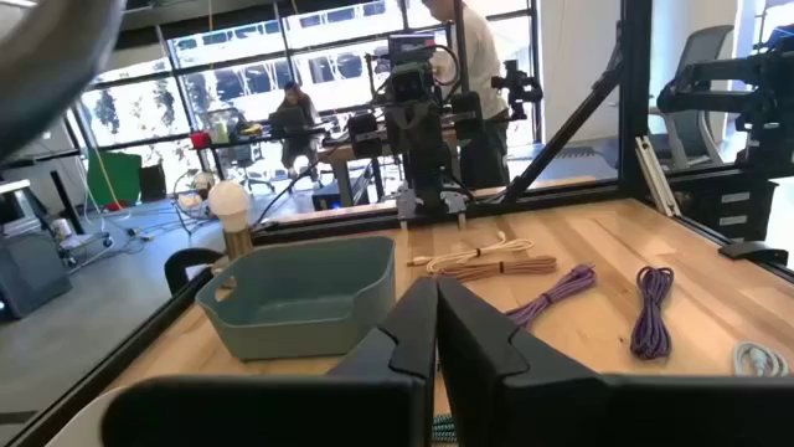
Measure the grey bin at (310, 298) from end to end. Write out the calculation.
Physical size ≈ 19.0 cm
Opposite edges: (205, 312), (394, 291)
Apparent size = √((394 − 205)² + (312 − 291)²) = 190 px
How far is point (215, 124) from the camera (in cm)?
394.9
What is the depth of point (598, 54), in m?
4.215
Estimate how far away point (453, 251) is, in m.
0.626
